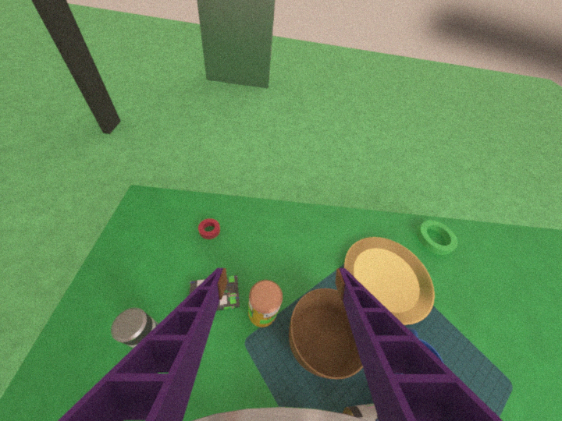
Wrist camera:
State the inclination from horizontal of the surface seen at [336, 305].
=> 83°
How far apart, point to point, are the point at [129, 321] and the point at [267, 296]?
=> 235 millimetres
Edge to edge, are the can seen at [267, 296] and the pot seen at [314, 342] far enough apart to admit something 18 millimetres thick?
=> yep
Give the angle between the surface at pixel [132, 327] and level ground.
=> 0°
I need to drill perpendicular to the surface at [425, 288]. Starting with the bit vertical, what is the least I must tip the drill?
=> 25°
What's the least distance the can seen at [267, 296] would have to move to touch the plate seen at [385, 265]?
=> 195 millimetres
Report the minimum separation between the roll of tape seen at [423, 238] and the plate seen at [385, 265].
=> 72 millimetres
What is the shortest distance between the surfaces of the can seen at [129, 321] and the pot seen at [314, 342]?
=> 253 millimetres
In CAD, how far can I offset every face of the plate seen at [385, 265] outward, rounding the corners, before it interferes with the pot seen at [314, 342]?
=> 59 millimetres
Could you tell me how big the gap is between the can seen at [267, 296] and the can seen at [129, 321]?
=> 176 millimetres
